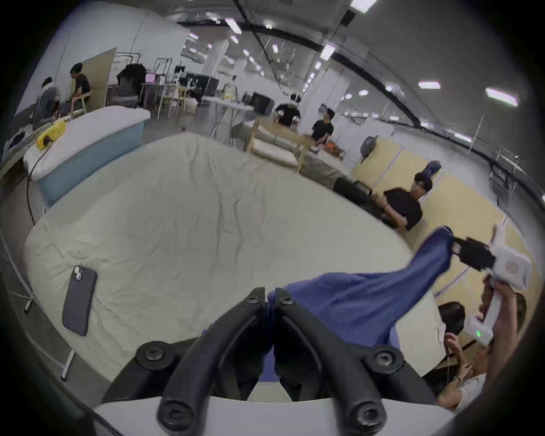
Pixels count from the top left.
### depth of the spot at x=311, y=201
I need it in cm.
82.4 centimetres

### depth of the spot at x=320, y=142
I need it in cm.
312.1 centimetres

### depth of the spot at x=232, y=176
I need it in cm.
67.7 centimetres

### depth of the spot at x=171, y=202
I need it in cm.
42.6 centimetres

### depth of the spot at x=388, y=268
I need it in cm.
67.3 centimetres

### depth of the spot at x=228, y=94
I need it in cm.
138.1 centimetres

